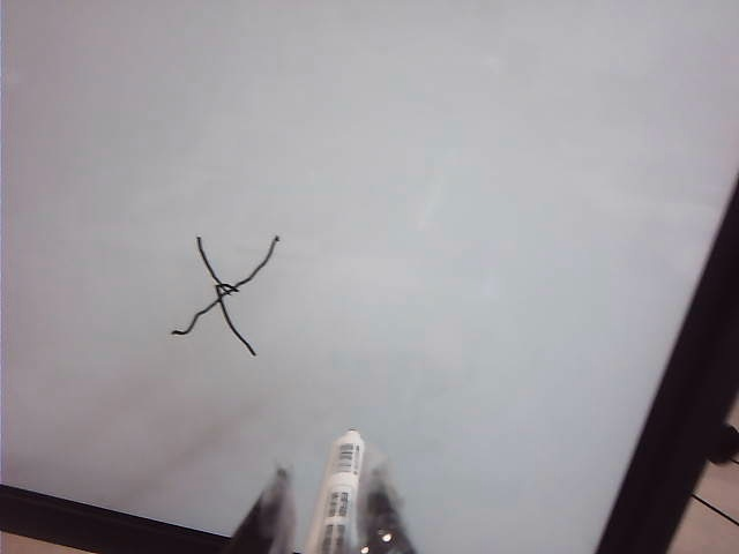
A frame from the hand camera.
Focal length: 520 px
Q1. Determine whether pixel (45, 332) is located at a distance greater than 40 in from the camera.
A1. Nope.

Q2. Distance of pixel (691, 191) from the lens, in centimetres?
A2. 27.2 cm.

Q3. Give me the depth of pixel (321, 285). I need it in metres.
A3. 0.326 m.

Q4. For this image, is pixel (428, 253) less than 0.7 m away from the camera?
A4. Yep.

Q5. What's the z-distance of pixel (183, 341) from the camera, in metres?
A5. 0.356 m.

